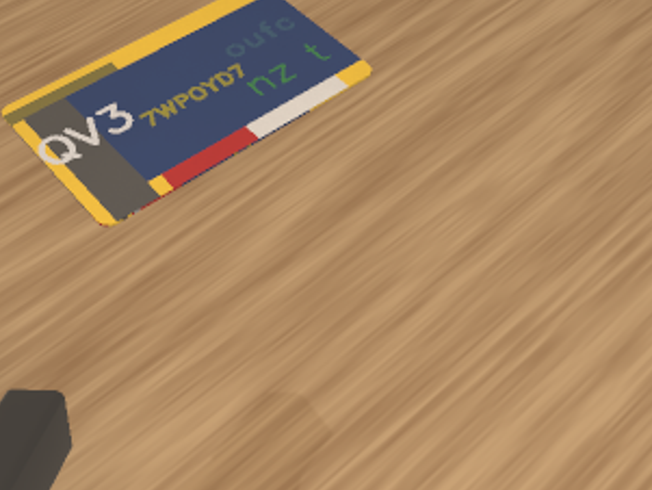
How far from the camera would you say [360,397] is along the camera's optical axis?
0.627 feet

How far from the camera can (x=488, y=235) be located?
21.7cm

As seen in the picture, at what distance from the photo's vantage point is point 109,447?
187 mm

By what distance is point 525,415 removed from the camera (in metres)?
0.187

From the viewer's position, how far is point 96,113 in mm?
247

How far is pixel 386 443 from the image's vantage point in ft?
0.604

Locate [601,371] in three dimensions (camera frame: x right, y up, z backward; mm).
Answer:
(59, -27, -192)

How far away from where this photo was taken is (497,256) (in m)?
0.213

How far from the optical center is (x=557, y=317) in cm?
20.1
